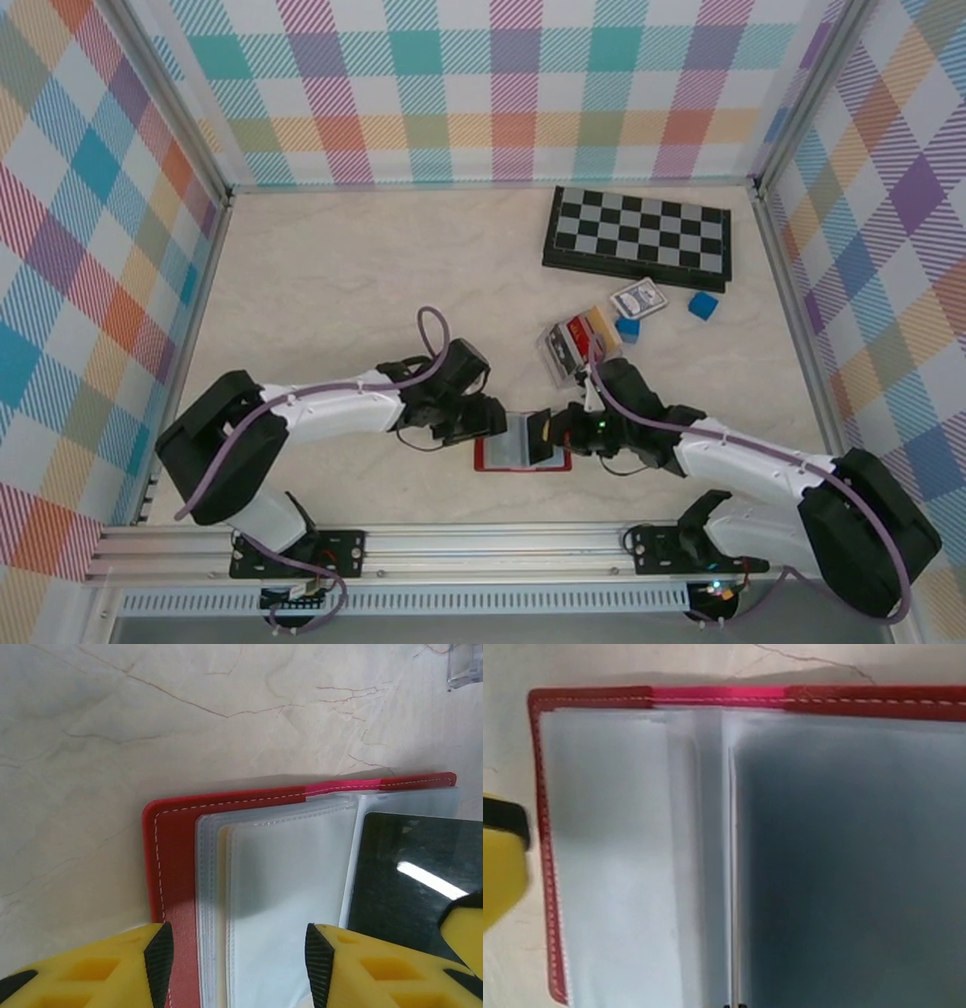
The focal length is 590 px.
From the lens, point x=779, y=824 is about 11.9 centimeters away.
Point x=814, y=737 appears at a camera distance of 11.0 centimeters.
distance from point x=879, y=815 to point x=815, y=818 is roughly 1.4 centimeters
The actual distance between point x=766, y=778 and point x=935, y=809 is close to 3.6 centimeters.
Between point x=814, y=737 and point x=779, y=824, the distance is 1.9 centimeters.
